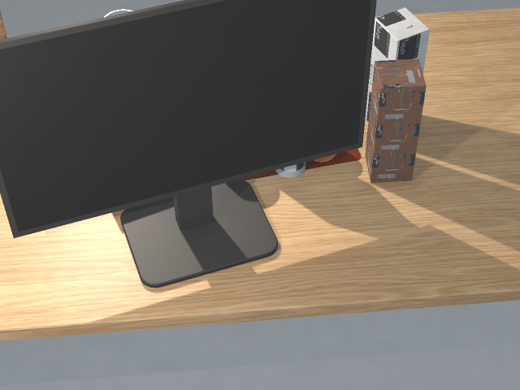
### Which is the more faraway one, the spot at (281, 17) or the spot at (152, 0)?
the spot at (152, 0)

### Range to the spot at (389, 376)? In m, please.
approximately 2.29m

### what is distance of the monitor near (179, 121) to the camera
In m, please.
approximately 1.33m

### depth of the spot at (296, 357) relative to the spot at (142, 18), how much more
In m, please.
approximately 1.14m

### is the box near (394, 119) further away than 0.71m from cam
yes

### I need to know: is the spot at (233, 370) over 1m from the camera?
yes

